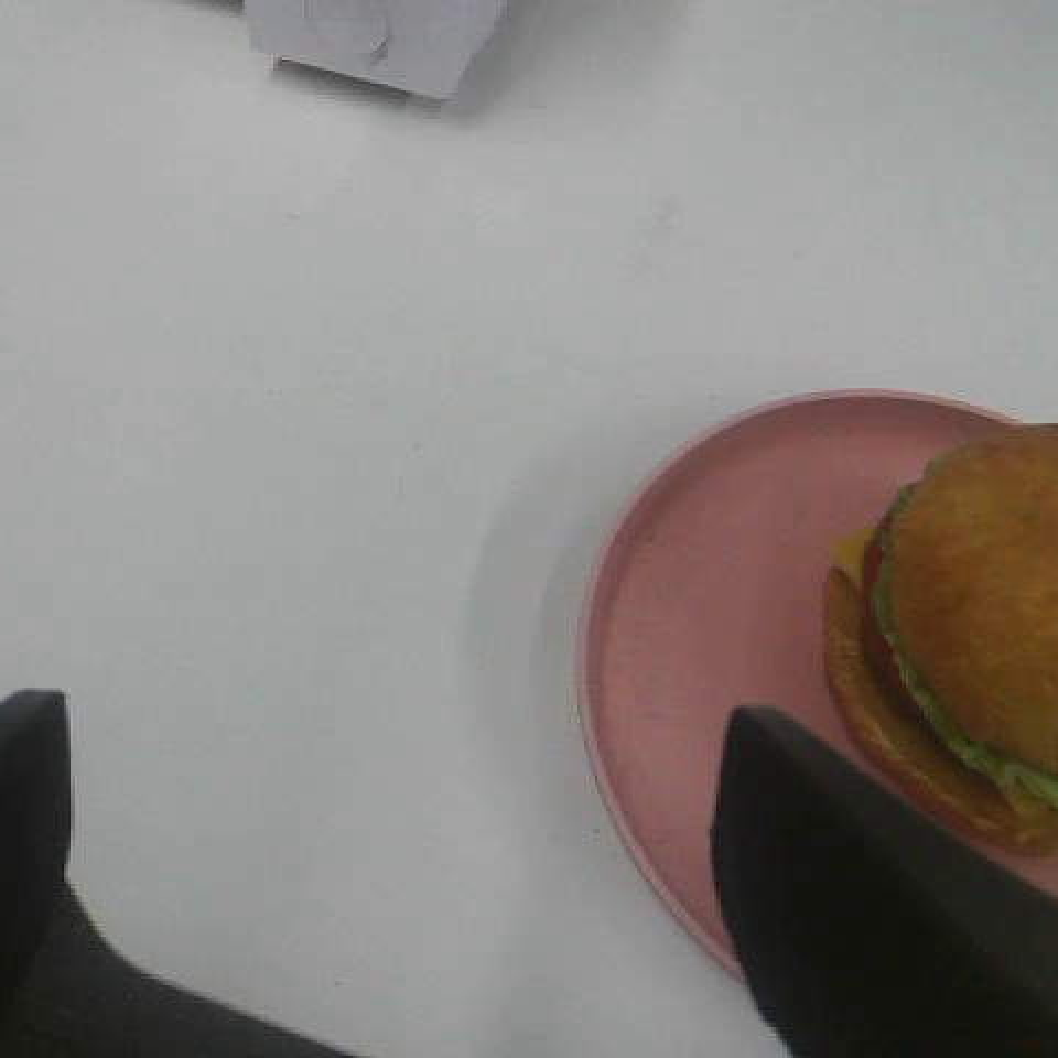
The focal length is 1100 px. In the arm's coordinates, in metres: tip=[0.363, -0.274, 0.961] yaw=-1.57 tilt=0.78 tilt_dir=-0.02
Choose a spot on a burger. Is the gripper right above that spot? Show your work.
Burger: pixel (992, 631)
Going straight down, the gripper lands at: (370, 900)
Offset right in the image: about 0.151 m
Offset up in the image: about 0.058 m
Image right, in the arm's axes = (cos(yaw), sin(yaw)) = (cos(-1.57), sin(-1.57)) = (0.001, -1.000)
Image up, in the arm's axes = (-sin(yaw), cos(yaw)) = (1.000, 0.001)
Move = offset right * image right + offset up * image up = 0.151 * (0.001, -1.000) + 0.058 * (1.000, 0.001) = (0.058, -0.151) m
Target = tip + move = (0.363, -0.274) + (0.058, -0.151) = (0.421, -0.425) m
Distance to move = sqrt(0.058^2 + (-0.151)^2) = 0.162 m
Lined up (within 0.02 m)? 0.162 >= 0.02, so no
